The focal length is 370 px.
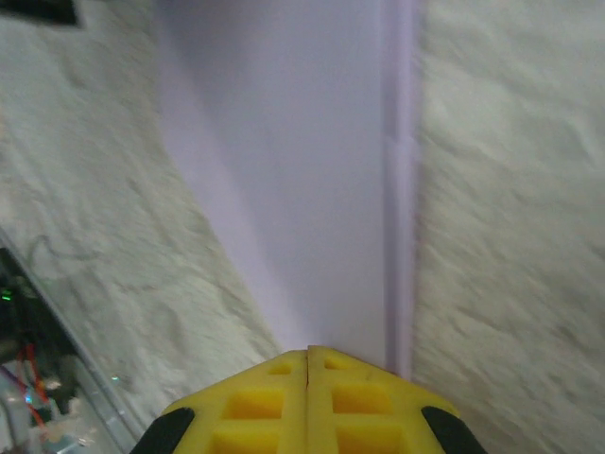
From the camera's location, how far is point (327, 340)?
97mm

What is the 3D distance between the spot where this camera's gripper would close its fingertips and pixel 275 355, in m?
0.023

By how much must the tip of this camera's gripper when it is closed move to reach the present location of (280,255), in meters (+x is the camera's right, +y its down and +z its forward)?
(-0.008, -0.027, 0.011)

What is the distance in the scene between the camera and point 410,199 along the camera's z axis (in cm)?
7.6

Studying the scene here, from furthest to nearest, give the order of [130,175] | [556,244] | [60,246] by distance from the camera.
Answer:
[60,246]
[130,175]
[556,244]

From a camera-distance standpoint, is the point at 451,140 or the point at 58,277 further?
the point at 58,277

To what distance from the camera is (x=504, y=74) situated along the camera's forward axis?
0.061m

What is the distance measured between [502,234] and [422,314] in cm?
2.4

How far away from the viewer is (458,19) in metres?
0.064

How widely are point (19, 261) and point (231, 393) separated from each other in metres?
0.378

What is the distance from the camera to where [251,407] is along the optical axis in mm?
72

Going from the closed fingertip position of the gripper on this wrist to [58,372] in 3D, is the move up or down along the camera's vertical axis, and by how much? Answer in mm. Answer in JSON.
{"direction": "down", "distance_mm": 76}

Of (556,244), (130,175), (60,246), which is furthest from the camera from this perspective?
(60,246)

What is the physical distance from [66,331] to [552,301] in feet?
1.035

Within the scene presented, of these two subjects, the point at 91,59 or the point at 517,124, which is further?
the point at 91,59

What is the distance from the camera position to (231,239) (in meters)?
0.119

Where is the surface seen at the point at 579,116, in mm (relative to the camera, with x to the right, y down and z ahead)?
(42, -17, 56)

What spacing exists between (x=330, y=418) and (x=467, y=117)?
0.057m

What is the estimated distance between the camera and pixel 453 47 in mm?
66

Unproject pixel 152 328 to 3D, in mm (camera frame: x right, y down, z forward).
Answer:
(-70, 47, 170)

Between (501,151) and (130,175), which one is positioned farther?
(130,175)

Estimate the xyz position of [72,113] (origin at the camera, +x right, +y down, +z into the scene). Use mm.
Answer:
(-122, -60, 193)

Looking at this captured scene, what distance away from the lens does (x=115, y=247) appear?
18.3 cm

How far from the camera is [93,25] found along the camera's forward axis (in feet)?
0.522

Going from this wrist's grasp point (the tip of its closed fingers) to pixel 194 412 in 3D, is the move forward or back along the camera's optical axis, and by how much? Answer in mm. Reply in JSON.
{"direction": "back", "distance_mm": 31}

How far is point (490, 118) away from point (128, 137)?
0.464 feet
